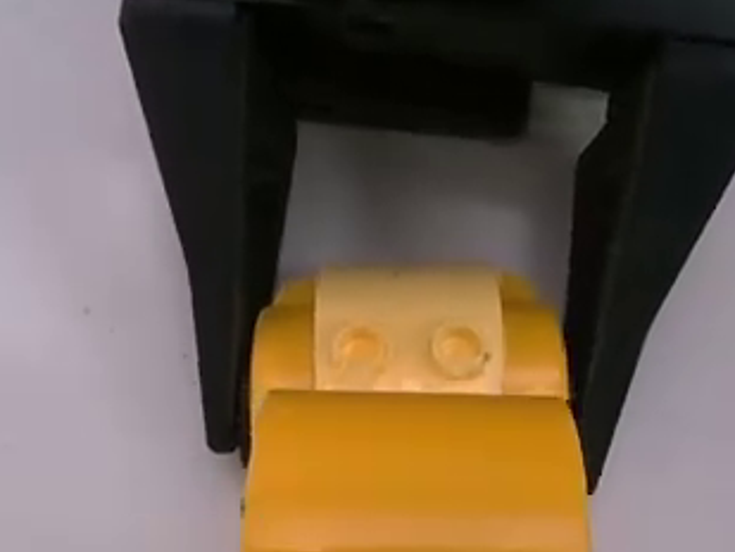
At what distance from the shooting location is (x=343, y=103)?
20.1 centimetres

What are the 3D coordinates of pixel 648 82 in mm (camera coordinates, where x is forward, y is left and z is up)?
(149, -44, 30)

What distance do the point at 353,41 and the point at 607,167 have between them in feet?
0.165

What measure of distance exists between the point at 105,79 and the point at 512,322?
5.09 inches

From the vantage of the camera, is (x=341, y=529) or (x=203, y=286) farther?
(x=203, y=286)

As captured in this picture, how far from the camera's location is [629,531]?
0.179 meters

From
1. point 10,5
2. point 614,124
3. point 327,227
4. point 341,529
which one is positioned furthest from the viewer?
point 10,5

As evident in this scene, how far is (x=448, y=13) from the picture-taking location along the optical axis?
0.148 metres

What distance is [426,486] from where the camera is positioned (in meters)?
0.087

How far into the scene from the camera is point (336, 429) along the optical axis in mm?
93

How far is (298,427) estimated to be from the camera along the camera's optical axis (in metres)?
0.094

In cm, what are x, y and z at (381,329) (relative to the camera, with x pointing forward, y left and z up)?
(14.7, -0.2, -0.9)

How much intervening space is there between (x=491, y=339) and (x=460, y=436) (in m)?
0.049

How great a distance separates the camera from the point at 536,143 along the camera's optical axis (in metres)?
0.218

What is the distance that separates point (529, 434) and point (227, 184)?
0.267 feet

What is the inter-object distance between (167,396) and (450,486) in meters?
0.117

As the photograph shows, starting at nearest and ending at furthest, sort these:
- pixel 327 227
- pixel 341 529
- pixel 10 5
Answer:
pixel 341 529, pixel 327 227, pixel 10 5

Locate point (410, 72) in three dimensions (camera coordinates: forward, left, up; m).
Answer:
(0.191, -0.009, 0.040)

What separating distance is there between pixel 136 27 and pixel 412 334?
65 mm

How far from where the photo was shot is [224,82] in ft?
0.500

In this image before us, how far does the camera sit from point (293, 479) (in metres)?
0.088

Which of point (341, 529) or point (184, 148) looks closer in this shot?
point (341, 529)

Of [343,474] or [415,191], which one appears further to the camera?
[415,191]
